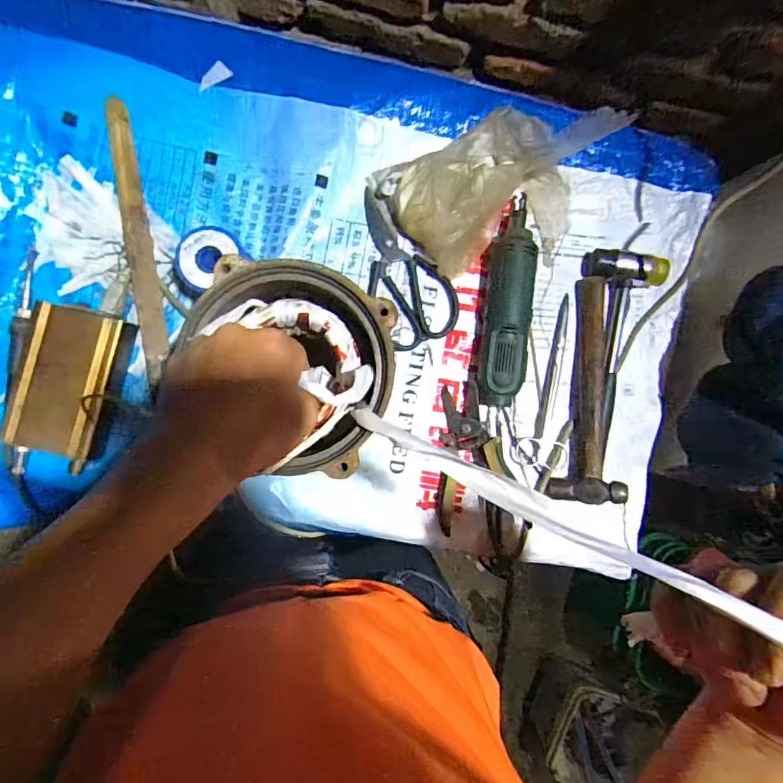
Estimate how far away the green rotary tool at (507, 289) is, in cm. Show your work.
Edge pixels: (521, 196), (502, 407)
True size parallel to the image plane ≈ 22.4 cm
Apparent size = √((521 − 502)² + (407 − 196)²) = 212 px
Focal length ≈ 480 px
Depth = focal length × true size / apparent size = 480 × 22.4 / 212 = 50.7 cm
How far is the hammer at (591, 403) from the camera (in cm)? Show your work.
Edge pixels: (602, 276), (569, 501)
True size parallel to the image plane ≈ 24.1 cm
Apparent size = √((602 − 569)² + (501 − 276)²) = 227 px
Depth = focal length × true size / apparent size = 480 × 24.1 / 227 = 51.0 cm
